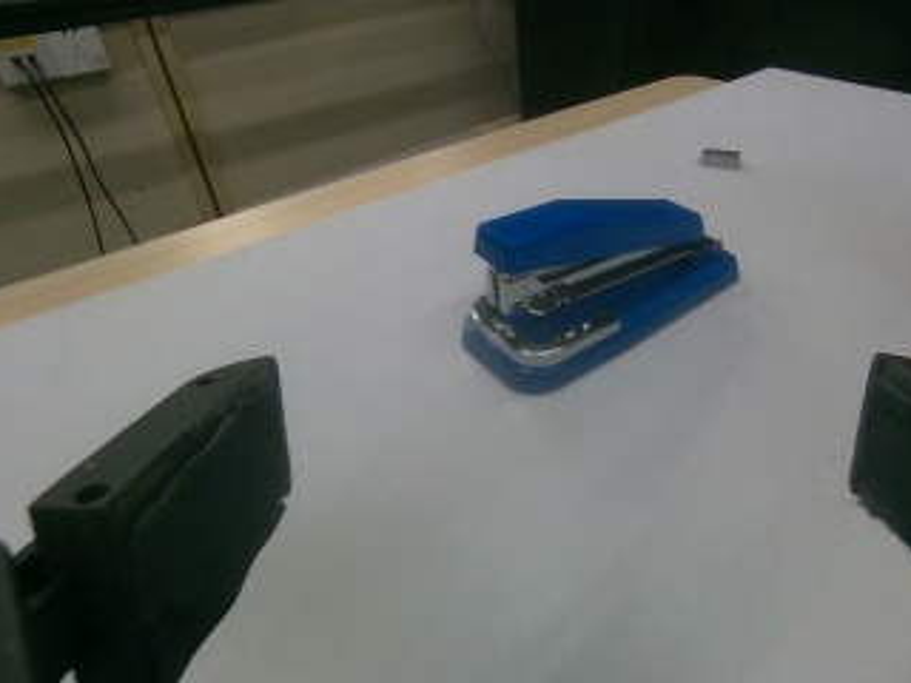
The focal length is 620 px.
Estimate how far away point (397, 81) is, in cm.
153.6
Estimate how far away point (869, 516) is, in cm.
19.2
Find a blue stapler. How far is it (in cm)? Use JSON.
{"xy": [602, 263], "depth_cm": 25.9}
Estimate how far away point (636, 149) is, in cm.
44.0
